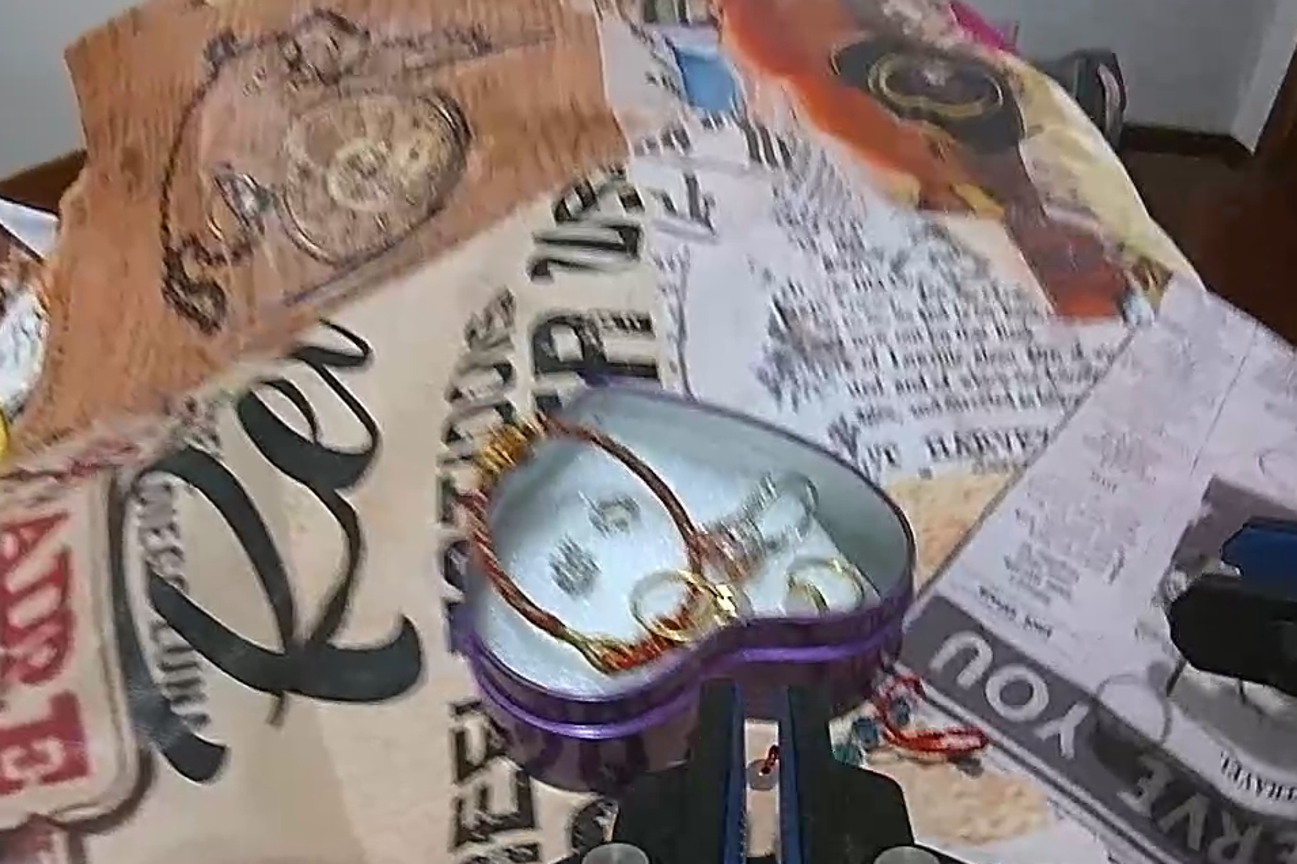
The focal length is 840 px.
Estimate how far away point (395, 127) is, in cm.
45.2
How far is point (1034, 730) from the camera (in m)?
0.186
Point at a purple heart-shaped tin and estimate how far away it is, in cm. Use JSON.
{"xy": [630, 693], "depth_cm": 15.4}
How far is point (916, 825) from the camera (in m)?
0.167
